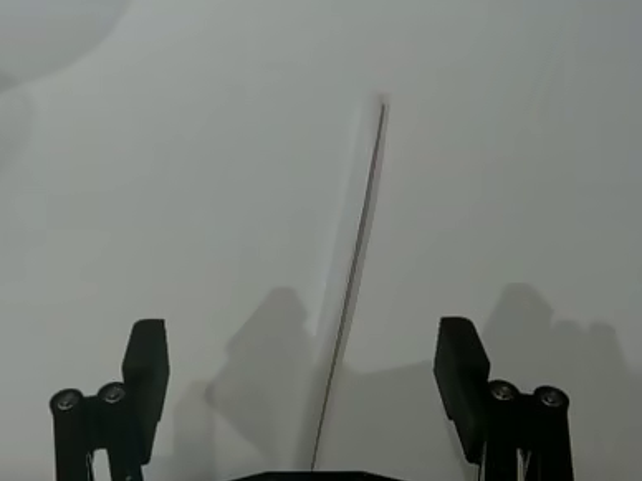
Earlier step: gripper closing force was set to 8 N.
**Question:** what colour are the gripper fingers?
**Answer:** The gripper fingers are black.

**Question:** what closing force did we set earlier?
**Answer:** 8 N

**Question:** Guess how far the spot at (353, 271) is from the lens. (Unit: cm)
**Answer:** Estimated at 23.6 centimetres.

**Question:** what is distance of pixel (285, 222) to the camera
(Unit: cm)
**Answer:** Roughly 24.7 centimetres.

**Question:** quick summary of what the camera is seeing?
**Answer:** An open two-finger gripper is over a plain pale surface with a long, thin, slightly curved dark line running between the fingers, and some soft shadows around.

**Question:** Which is farther away in this picture, pixel (293, 414) or pixel (239, 171)?
**Answer:** It's pixel (239, 171).

**Question:** Depth comparison between pixel (262, 180) and pixel (292, 321): which is farther?
**Answer:** My answer is pixel (262, 180).

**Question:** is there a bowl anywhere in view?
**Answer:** No, no bowl in view.

